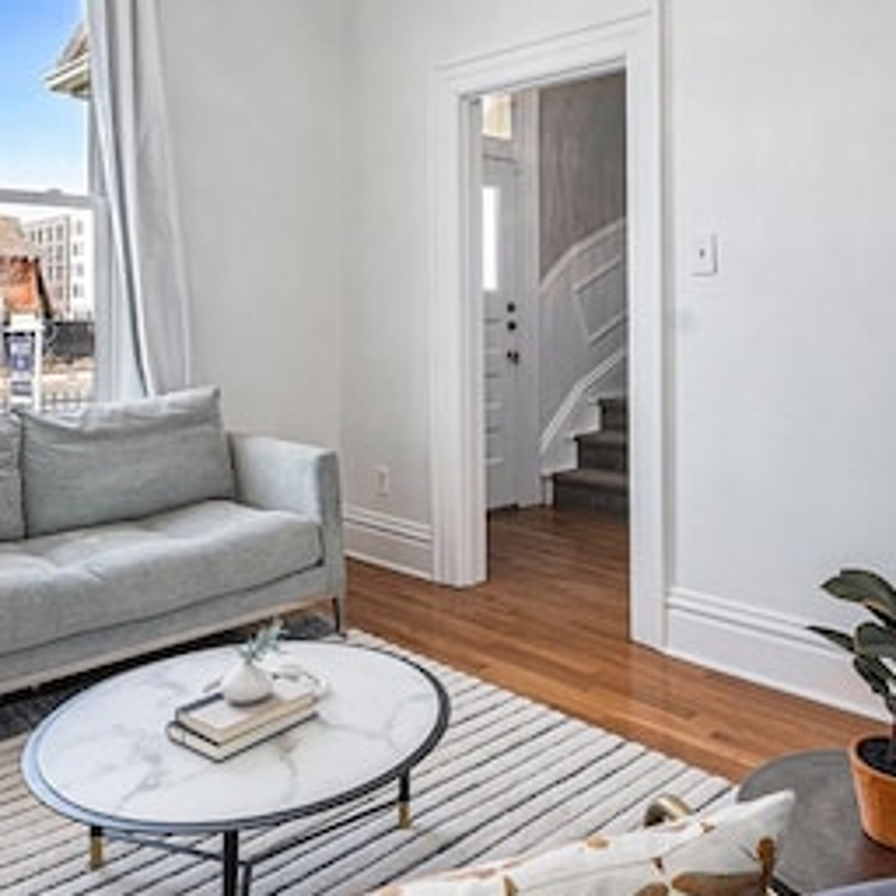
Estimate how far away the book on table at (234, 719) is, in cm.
172.4
